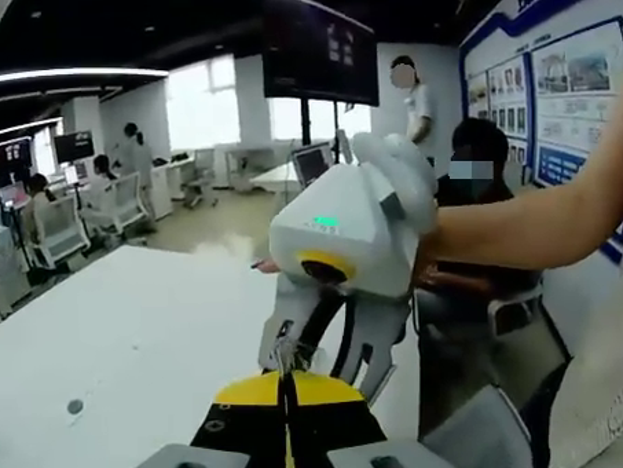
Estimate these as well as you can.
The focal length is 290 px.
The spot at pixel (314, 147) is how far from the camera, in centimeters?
The depth is 103.7cm.
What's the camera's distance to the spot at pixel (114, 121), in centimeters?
The spot at pixel (114, 121) sits about 522.1cm away.
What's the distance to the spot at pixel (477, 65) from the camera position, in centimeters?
The camera is 280.8cm from the spot at pixel (477, 65).
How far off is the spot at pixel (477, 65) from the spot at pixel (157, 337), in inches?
~161.9in
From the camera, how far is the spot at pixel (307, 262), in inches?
Somewhere near 5.3in.
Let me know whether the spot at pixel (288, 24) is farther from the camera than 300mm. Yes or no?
Yes
